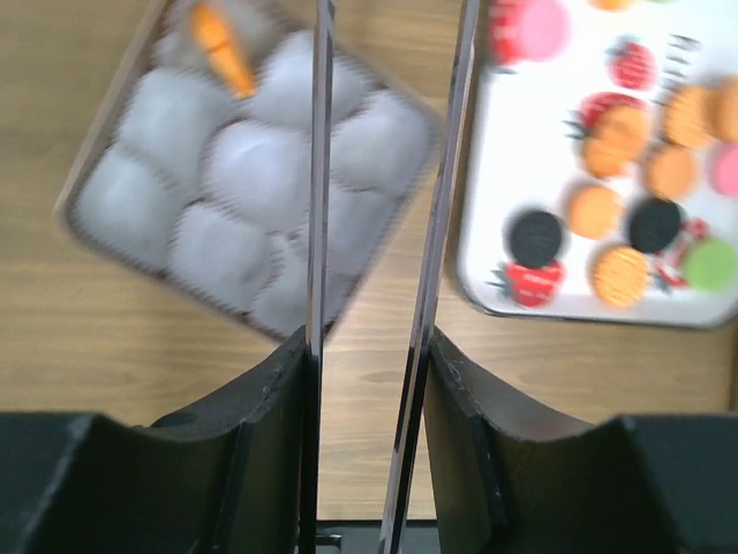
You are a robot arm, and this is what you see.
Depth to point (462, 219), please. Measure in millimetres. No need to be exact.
342

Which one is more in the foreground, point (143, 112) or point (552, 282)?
point (143, 112)

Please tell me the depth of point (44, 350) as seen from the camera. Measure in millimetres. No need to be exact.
332

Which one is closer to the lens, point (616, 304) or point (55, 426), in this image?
point (55, 426)

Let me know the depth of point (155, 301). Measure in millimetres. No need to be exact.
336

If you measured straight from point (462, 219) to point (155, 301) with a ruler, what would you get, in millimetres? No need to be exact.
240

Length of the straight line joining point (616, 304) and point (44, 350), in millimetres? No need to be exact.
449

